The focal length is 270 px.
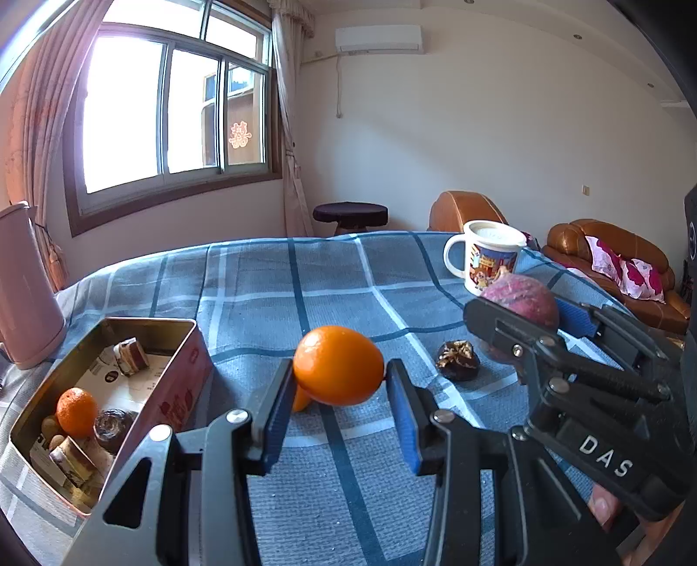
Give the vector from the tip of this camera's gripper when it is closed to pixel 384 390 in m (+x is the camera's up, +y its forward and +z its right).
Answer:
(-0.043, 0.081, 0.037)

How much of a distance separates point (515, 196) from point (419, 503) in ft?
8.731

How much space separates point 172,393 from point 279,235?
228.4 cm

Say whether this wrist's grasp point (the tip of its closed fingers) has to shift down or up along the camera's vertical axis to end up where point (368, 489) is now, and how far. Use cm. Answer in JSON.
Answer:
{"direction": "down", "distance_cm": 8.5}

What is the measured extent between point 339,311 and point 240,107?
212.1 cm

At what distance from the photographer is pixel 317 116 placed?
210.4 cm

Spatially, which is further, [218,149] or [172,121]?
[218,149]

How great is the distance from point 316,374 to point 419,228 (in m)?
2.490

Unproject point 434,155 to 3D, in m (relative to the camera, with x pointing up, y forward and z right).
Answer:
(1.273, 2.033, 0.834)

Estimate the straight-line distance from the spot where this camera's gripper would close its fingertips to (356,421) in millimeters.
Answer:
80

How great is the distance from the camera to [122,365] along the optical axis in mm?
189

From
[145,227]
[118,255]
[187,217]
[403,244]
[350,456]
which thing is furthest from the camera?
[187,217]

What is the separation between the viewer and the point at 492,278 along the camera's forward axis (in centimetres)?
33.6

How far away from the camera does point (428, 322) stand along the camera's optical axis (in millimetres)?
304

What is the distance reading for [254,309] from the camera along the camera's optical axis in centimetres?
31.6

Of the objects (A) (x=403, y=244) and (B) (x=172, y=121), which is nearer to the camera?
(A) (x=403, y=244)

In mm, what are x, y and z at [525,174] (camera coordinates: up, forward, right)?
(1150, 1837, 1717)

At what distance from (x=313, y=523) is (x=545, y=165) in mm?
2884

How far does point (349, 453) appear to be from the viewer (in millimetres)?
159

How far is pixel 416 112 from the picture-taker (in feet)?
6.203

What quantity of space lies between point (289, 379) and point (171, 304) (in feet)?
0.944

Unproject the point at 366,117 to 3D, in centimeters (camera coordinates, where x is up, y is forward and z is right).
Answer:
(165.3, 202.5, 23.2)

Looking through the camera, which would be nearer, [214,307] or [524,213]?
[214,307]

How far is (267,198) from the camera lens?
6.711 ft

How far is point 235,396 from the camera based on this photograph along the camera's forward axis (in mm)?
201

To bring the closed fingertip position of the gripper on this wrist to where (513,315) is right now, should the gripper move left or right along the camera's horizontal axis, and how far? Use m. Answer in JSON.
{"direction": "right", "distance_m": 0.074}

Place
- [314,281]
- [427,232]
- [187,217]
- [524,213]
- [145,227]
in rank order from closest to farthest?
[314,281] < [427,232] < [145,227] < [187,217] < [524,213]
